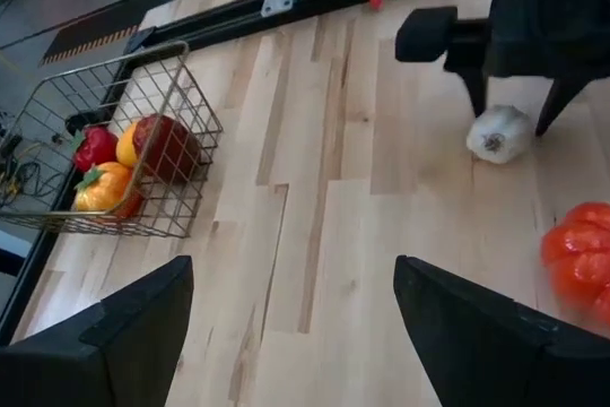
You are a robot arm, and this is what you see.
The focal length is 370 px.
What planar move lines the claw up with the garlic bulb at 500,131, no forward motion? Tell me briefly.
It needs 18 centimeters right and 1 centimeter up.
How far does the hand need to go straight ahead to be even with the garlic bulb at 500,131? Tell me briefly.
The garlic bulb at 500,131: 20 centimeters.
Tell me how far the end effector's fingertips are from the tomato at 581,243. Tell me briefly.
Around 21 centimeters to the tomato at 581,243.
